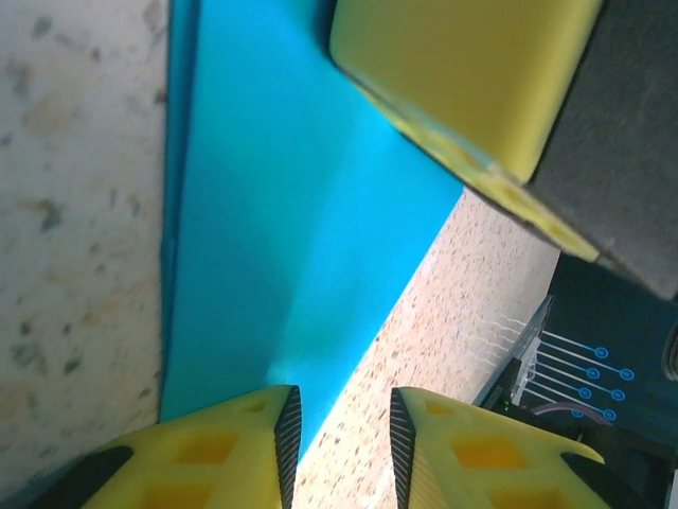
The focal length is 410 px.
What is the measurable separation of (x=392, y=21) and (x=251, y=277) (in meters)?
0.050

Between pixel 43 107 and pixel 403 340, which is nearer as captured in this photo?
pixel 43 107

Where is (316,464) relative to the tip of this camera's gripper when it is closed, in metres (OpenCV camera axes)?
(-0.008, 0.033, 0.037)

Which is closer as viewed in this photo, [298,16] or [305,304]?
[298,16]

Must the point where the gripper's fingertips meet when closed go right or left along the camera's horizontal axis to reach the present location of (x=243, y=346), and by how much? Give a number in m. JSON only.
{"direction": "left", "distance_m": 0.021}

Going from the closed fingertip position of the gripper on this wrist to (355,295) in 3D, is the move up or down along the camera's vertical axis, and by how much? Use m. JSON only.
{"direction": "up", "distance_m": 0.023}

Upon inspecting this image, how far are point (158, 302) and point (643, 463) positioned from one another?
39.0 centimetres

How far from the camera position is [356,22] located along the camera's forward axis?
0.209 feet

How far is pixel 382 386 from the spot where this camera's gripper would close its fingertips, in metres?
0.068

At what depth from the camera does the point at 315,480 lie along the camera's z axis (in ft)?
0.436

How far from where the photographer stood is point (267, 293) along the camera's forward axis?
84 mm

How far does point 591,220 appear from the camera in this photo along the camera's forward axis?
0.058 m

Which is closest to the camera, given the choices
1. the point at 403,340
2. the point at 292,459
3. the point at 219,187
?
the point at 219,187

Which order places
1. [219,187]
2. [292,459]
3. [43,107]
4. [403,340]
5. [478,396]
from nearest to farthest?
[43,107]
[219,187]
[292,459]
[403,340]
[478,396]

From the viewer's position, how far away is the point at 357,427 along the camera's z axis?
0.488 feet

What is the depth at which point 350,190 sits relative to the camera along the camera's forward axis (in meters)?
0.096

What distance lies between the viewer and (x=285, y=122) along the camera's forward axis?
7.3cm

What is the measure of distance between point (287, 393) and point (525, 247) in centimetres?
28.5

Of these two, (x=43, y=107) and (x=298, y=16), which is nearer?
(x=43, y=107)

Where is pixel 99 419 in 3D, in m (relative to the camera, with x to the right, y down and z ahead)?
(-0.036, 0.025, 0.062)

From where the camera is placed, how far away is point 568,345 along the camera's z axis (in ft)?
2.051

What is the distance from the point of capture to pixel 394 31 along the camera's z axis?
0.060m

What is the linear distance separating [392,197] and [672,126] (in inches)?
2.61

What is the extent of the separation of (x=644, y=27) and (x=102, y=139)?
67mm

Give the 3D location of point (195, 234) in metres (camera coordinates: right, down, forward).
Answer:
(-0.023, -0.003, 0.066)

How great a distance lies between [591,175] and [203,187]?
0.056 m

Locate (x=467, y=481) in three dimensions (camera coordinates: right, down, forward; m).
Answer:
(0.017, 0.030, 0.054)
